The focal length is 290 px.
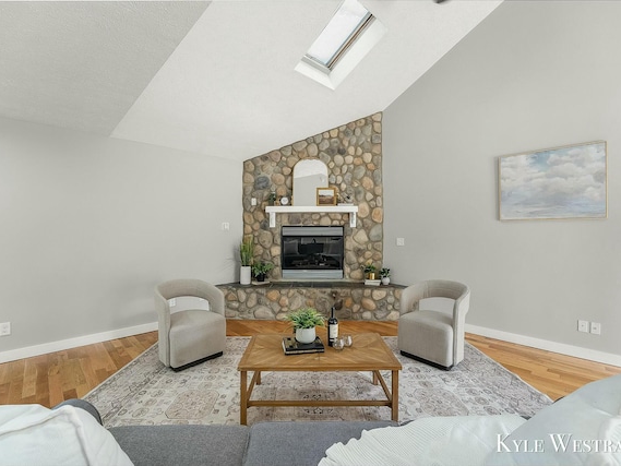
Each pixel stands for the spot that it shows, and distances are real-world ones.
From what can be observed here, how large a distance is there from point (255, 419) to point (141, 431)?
100 centimetres

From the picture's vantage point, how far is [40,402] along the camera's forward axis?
2136mm

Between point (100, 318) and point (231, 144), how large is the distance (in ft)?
8.89

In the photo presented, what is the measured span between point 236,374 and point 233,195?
109 inches

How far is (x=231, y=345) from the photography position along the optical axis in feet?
10.5

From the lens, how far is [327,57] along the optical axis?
140 inches

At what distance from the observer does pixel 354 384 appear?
94.9 inches

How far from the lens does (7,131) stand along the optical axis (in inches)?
109

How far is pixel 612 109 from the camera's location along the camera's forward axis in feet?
9.18

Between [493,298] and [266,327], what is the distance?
2851 millimetres

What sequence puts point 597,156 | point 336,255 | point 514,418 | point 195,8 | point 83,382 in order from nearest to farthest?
point 514,418
point 195,8
point 83,382
point 597,156
point 336,255

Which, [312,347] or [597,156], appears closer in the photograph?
[312,347]

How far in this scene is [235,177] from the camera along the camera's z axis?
179 inches

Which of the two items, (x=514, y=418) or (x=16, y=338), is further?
(x=16, y=338)

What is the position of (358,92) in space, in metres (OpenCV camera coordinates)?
(0.65, -1.89, 3.88)

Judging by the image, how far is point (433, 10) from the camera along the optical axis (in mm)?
3006

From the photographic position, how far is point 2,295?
2.77m

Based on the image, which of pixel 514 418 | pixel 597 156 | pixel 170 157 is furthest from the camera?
pixel 170 157

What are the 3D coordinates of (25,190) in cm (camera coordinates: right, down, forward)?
(-282, -42, 286)

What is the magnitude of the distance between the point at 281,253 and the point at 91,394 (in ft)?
9.40

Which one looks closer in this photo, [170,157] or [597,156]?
[597,156]

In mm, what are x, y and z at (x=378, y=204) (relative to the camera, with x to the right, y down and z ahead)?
(1058, -444, 4514)

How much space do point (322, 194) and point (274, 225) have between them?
0.91m
